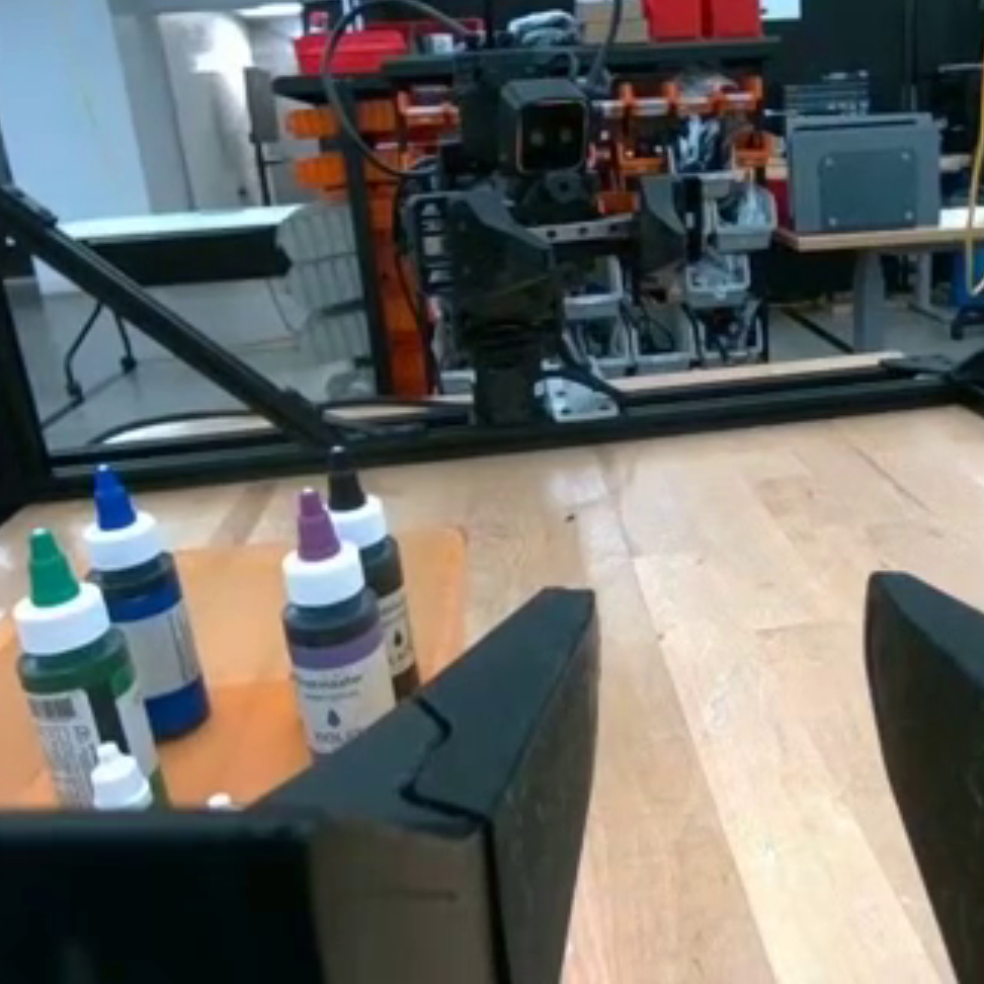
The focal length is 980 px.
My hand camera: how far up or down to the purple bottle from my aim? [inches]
down: 5.4
